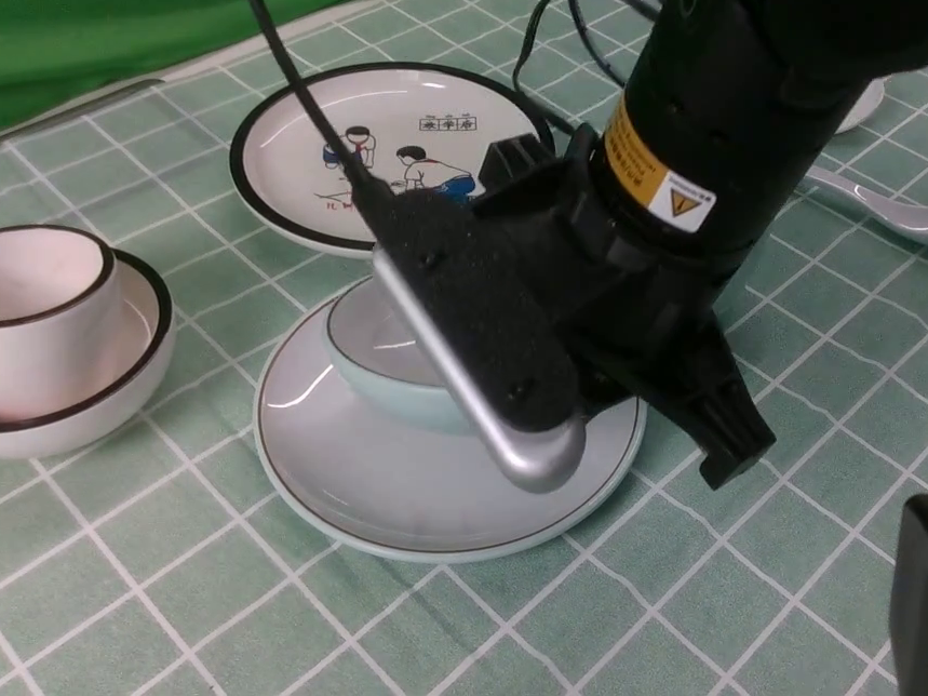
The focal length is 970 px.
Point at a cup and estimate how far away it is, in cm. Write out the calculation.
Location: (14, 294)
Edge pixels: (1, 228), (32, 417)
Apparent size = sqrt((32 - 1)^2 + (417 - 228)^2) = 192 px
Actual size ≈ 8.6 cm
Depth = focal length * actual size / apparent size = 970 * 8.6 / 192 = 43.4 cm
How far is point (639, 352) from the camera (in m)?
0.310
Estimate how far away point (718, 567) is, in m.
0.429
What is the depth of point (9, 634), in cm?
38.4
